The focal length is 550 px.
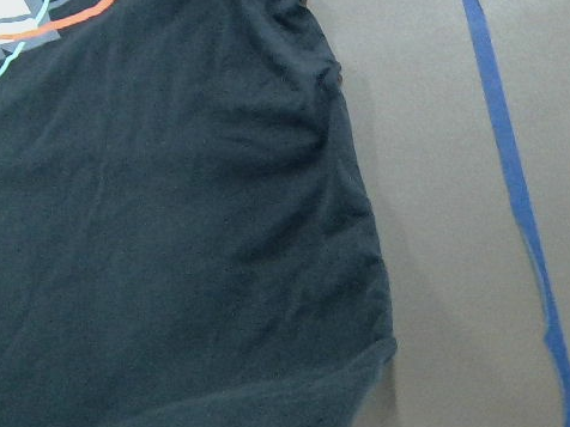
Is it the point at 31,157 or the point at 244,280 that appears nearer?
the point at 244,280

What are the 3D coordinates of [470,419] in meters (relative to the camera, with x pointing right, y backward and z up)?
(0.090, -0.281, -0.101)

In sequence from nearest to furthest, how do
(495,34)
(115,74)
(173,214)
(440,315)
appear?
(440,315), (495,34), (173,214), (115,74)

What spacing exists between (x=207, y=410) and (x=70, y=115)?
221mm

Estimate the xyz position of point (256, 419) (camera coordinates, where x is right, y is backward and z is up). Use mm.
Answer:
(-15, -306, -111)

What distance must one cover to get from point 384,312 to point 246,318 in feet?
0.259

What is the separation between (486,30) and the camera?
317mm

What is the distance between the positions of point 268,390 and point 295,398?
0.66 inches

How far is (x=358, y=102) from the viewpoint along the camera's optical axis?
1.085 ft

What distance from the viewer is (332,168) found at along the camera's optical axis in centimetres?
31.9

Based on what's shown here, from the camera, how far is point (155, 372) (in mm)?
330

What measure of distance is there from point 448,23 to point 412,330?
178 millimetres

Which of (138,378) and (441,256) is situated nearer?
(441,256)

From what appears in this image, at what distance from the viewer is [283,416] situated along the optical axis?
29.9 cm

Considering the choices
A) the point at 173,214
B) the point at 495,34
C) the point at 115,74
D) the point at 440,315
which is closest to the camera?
the point at 440,315

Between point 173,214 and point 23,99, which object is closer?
point 173,214

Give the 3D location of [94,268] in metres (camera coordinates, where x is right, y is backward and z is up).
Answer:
(-0.123, -0.355, -0.036)

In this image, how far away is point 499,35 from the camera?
31.4cm

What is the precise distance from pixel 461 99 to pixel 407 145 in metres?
0.039

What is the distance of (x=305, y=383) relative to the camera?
0.302 meters

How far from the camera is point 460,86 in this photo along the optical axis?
0.315 meters

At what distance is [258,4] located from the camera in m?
0.348

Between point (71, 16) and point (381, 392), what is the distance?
338 mm
